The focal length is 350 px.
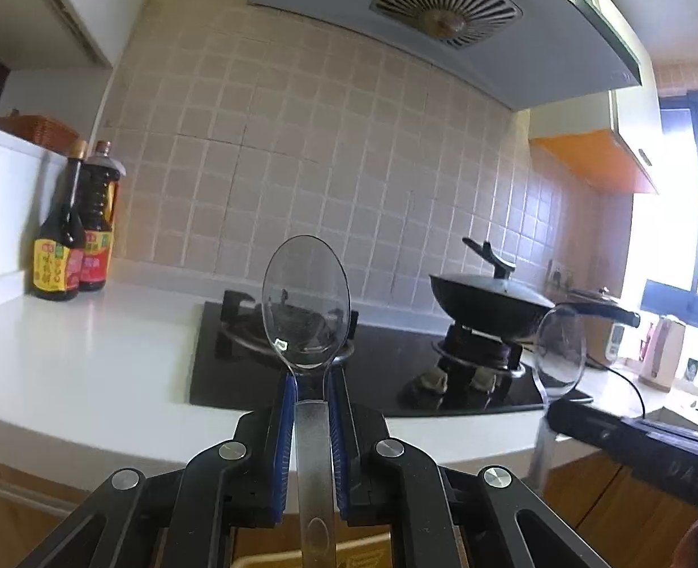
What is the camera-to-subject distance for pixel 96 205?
503 millimetres

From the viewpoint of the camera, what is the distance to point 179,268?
71.9cm

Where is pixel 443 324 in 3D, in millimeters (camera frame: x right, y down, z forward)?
(276, 116, 979)

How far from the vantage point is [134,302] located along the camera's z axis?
1.765 feet

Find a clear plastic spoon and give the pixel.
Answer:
[306, 303]

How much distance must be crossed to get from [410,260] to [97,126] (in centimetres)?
86.0

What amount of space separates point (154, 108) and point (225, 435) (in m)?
0.73

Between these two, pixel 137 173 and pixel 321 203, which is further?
pixel 321 203

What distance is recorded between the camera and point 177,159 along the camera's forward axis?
0.68 metres

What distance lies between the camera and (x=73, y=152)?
1.330 ft

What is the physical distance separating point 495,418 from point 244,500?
43.5cm

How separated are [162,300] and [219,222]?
22.7 centimetres

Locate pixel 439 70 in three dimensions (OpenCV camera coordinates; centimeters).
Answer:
(28.2, -62.6, 86.3)

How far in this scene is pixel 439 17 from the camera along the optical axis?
60.8 cm

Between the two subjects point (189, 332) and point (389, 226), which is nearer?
point (189, 332)

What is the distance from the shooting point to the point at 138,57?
585 mm

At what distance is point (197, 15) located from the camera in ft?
2.01

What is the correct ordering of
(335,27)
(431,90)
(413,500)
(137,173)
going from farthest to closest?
(431,90), (335,27), (137,173), (413,500)
